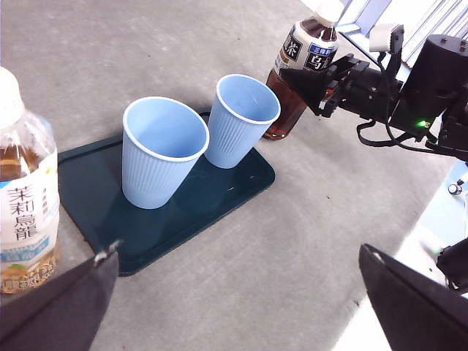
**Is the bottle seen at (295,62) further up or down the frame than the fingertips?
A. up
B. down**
A

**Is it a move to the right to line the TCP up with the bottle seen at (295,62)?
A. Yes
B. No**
A

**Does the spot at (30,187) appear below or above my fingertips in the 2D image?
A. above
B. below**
A

